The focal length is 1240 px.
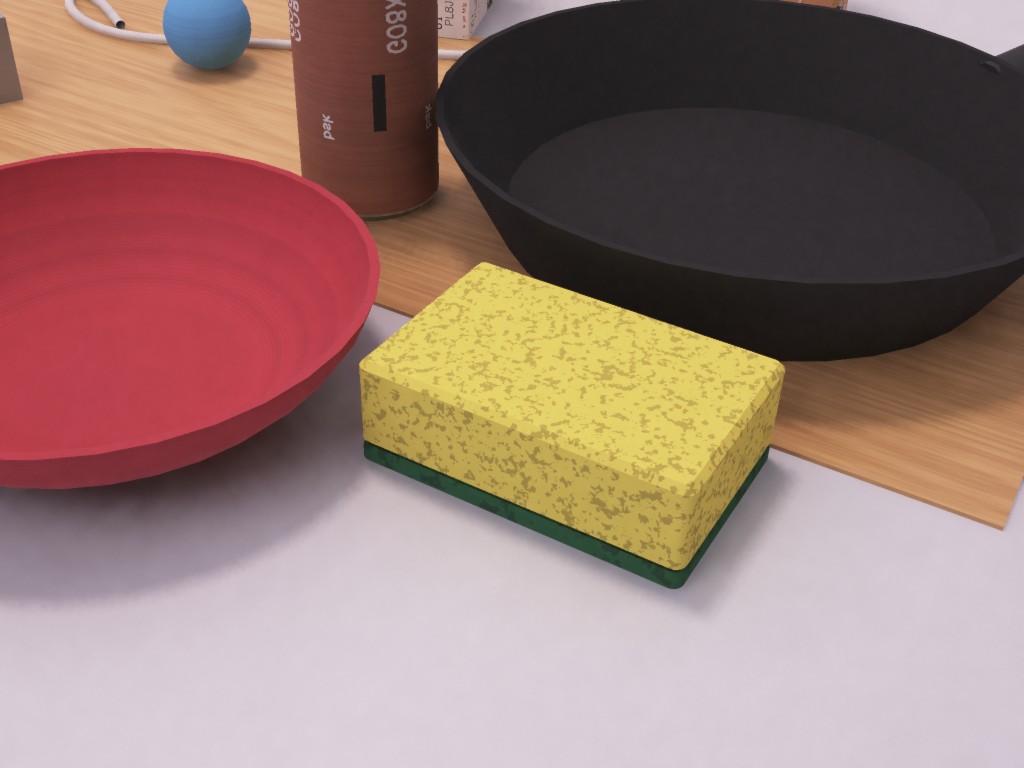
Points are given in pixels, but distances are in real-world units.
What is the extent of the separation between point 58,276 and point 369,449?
0.140 metres

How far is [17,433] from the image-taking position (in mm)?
361

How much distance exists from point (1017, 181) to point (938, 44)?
0.081 meters

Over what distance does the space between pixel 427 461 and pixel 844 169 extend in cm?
25.3

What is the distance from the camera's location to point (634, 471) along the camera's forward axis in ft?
1.013

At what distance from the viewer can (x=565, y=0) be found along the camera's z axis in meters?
0.674

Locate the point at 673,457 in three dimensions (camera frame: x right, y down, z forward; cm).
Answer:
(4.1, 1.8, 31.2)

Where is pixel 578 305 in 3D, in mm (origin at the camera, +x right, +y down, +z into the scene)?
(20, -23, 367)

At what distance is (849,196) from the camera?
49.0cm

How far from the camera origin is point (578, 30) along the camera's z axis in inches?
20.99

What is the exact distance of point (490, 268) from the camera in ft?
1.253

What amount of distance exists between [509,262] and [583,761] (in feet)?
0.703

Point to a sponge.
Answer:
[573,418]

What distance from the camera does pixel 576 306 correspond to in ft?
1.202

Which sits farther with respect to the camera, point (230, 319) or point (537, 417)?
point (230, 319)

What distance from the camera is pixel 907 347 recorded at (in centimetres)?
41.3

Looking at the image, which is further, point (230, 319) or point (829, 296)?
point (230, 319)

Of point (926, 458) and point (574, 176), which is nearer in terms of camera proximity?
point (926, 458)
